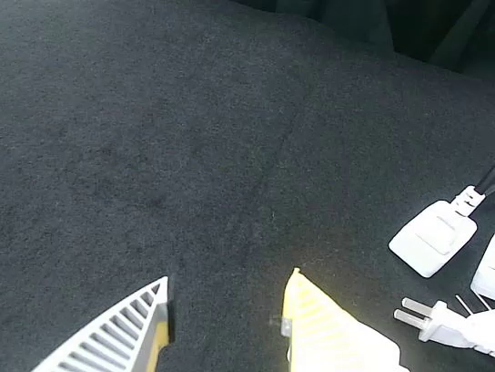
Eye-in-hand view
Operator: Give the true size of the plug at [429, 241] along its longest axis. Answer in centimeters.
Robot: 5.5 centimeters
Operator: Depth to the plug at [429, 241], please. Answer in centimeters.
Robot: 23.8 centimeters
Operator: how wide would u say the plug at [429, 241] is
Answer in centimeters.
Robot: 2.9 centimeters
